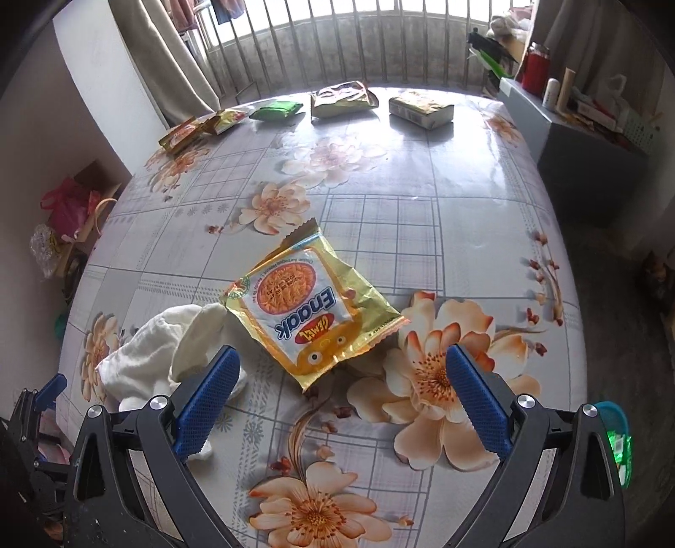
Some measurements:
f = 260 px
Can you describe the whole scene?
A table with a floral and checked cover fills most of the view, with snack packages along its far edge and a yellow packet and white cloth closer in. Behind it are a barred railing and curtains, and cluttered surfaces stand at the sides. The dark arms of a gripper reach in from the bottom.

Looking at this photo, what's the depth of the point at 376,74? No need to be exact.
roughly 143 cm

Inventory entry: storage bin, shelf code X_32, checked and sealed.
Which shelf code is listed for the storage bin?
The shelf code listed is X_32.

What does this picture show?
It shows a two-fingered gripper with blue pads over a table with a flowered cover, where a yellow snack packet and a white cloth item lie near a row of other packages.

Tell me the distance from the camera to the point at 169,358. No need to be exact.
roughly 15 cm

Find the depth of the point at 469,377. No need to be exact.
roughly 9 cm

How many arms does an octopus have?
An octopus has eight arms.

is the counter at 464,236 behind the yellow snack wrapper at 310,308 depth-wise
yes

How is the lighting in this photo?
Bright daylight comes in from behind the railing at the back and shines off the far part of the table.

